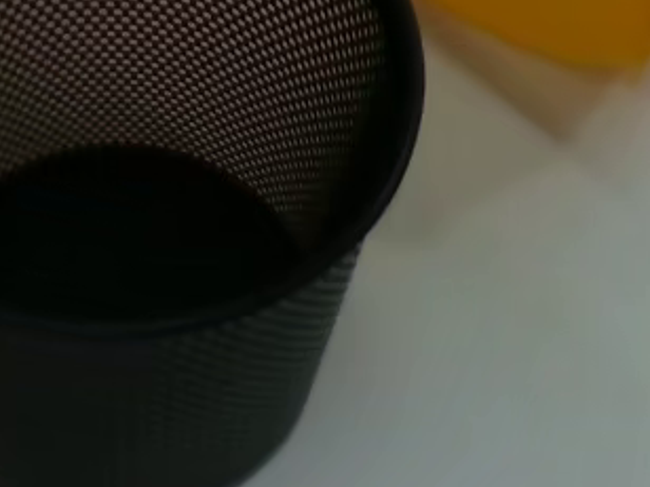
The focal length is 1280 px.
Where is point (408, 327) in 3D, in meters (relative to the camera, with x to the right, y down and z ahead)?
(0.018, 0.018, 0.277)

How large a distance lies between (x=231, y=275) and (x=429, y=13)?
9.0 centimetres

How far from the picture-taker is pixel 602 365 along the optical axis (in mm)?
278

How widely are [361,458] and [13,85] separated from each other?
0.099 metres

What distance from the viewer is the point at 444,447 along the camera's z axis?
26.5 centimetres

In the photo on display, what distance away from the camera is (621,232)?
294 mm

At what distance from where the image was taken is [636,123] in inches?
12.15

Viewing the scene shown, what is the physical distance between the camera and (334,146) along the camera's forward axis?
0.237m

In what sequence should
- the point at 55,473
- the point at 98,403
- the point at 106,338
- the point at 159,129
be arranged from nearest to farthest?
the point at 106,338 < the point at 98,403 < the point at 55,473 < the point at 159,129

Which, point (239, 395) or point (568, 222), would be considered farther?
point (568, 222)

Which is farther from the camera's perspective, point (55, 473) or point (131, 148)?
point (131, 148)

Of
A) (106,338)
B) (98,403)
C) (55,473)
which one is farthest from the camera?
(55,473)

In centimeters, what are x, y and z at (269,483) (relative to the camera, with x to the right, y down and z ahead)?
(-1.1, 4.8, 25.8)

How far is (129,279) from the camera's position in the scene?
0.268 meters

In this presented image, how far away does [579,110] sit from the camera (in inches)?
12.14

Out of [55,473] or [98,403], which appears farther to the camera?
[55,473]

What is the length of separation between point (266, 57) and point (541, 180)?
0.087 metres

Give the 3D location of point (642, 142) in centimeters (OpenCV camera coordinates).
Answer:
(7.6, -2.4, 30.7)

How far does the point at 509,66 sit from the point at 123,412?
0.157 metres

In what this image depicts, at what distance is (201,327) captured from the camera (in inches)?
6.48

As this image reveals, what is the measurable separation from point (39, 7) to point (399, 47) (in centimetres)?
6.9

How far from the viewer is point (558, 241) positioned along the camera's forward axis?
0.291m

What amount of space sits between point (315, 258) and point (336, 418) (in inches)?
4.12
